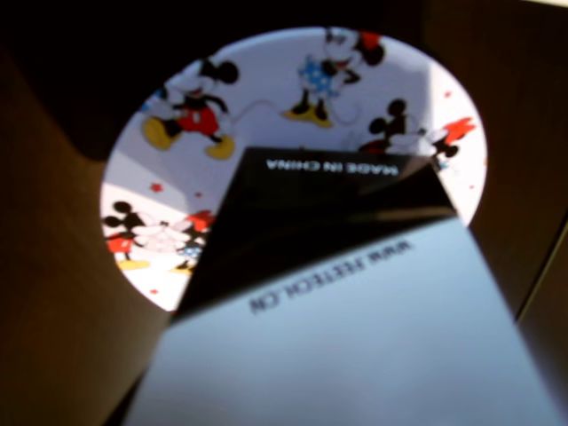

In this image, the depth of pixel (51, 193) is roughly 8.7 cm.
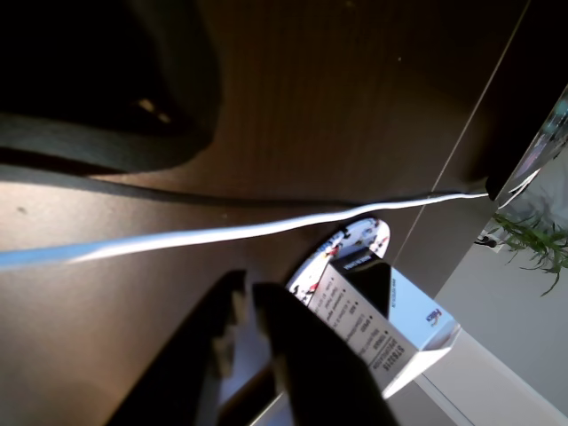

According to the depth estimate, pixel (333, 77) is 10.0 cm from the camera.
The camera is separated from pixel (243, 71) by 7.9 cm.
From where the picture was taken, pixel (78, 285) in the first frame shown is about 10.6 cm away.
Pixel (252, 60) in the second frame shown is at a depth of 7.9 cm.
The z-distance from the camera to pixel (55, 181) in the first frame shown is 8.5 cm.
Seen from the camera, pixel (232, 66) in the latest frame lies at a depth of 7.7 cm.
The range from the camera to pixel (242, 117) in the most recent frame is 8.7 cm.
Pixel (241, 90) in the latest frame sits 8.2 cm from the camera.
